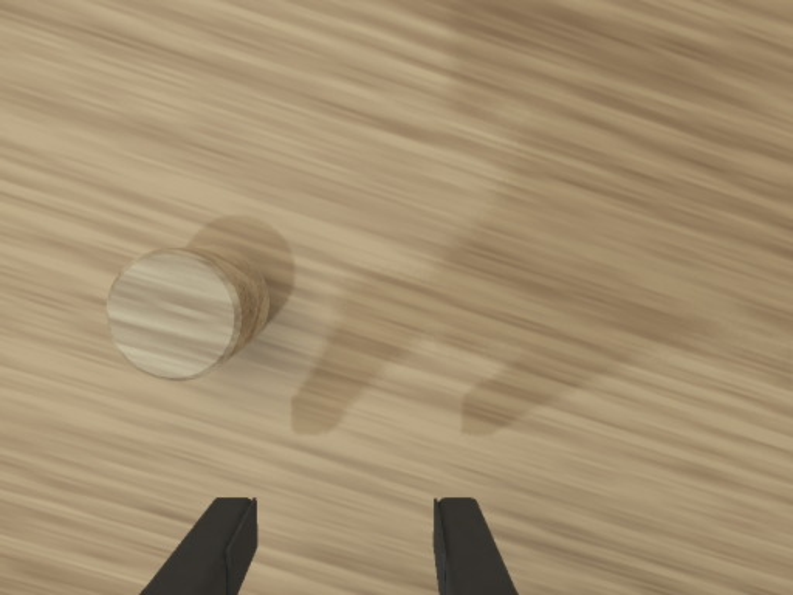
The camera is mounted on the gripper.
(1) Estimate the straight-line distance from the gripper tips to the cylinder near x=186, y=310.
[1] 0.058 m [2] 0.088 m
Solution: 1
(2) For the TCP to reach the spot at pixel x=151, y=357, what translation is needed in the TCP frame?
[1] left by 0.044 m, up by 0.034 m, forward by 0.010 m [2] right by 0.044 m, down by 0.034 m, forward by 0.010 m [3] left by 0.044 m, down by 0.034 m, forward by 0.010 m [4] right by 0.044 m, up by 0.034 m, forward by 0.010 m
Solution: 1
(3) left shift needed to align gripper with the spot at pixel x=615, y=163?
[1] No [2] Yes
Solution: 1
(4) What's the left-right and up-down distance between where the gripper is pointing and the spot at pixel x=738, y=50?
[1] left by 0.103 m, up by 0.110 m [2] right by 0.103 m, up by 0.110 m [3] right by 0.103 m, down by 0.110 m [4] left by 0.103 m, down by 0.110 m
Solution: 2
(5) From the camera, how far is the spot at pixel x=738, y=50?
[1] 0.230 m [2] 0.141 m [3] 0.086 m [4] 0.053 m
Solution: 2
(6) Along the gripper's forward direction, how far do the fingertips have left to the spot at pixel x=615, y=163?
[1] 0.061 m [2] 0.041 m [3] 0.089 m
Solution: 2
